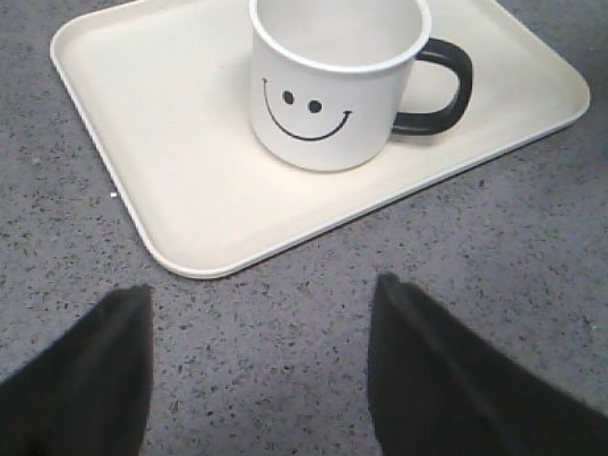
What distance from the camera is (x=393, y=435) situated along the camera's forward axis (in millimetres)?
107

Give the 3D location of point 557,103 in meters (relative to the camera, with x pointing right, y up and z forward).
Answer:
(0.164, 0.082, 0.430)

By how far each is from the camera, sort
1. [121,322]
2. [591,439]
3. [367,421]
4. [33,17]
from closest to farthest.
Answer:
1. [591,439]
2. [121,322]
3. [367,421]
4. [33,17]

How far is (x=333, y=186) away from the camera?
372mm

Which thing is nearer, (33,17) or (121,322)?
(121,322)

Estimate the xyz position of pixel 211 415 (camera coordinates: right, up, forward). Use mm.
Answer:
(-42, -84, 297)

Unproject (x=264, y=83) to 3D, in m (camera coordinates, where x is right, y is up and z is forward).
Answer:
(-0.021, 0.076, 0.336)

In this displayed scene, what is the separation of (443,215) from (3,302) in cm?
23.8

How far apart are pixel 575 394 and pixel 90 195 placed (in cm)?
26.6

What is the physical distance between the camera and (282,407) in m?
0.303

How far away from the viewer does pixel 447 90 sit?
0.428 metres

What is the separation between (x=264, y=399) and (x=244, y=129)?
0.165 m

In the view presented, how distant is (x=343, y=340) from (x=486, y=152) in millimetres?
155

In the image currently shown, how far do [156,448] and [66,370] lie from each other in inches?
8.60

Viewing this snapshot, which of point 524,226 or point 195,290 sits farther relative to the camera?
point 524,226

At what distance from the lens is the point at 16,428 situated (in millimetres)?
72

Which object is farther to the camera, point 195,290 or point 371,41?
point 371,41

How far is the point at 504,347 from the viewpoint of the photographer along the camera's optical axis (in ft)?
1.090

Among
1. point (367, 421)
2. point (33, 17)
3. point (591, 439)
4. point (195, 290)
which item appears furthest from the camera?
point (33, 17)

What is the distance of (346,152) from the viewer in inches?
14.12

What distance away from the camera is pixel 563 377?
1.072 feet

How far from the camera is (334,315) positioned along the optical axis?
330 millimetres

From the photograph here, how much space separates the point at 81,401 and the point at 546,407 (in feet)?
0.184
